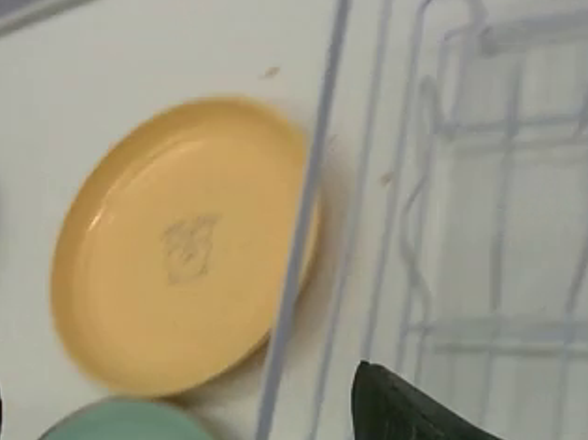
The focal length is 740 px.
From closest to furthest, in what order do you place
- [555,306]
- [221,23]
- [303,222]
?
[303,222] → [555,306] → [221,23]

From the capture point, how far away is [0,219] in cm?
57.2

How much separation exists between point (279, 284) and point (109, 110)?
9.08 inches

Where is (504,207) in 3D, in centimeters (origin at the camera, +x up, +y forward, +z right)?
(0.5, 38.6, 10.4)

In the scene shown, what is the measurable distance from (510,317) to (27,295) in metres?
0.34

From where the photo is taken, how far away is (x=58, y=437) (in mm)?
427

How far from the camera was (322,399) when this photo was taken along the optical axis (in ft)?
1.25

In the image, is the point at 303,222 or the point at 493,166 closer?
the point at 303,222

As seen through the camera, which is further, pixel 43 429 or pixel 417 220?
pixel 43 429

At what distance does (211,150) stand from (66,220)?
11.3 centimetres

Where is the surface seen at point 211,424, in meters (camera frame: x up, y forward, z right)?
(-0.115, 0.405, -0.046)

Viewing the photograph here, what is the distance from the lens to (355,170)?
1.432 ft

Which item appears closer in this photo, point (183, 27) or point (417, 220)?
point (417, 220)

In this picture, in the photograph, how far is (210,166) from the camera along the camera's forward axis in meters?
0.48

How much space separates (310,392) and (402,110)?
0.17 m

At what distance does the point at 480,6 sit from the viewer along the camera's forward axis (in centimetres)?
44.5

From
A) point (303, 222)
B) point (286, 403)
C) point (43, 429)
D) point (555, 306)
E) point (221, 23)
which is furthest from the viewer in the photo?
point (221, 23)

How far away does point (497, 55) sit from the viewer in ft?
1.41

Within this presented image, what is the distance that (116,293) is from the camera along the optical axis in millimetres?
475

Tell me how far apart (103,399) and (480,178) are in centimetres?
25.6

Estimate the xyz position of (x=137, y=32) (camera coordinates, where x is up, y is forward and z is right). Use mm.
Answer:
(148, 591, -125)

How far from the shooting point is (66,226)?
0.50 meters

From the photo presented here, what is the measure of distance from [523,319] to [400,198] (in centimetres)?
9.6
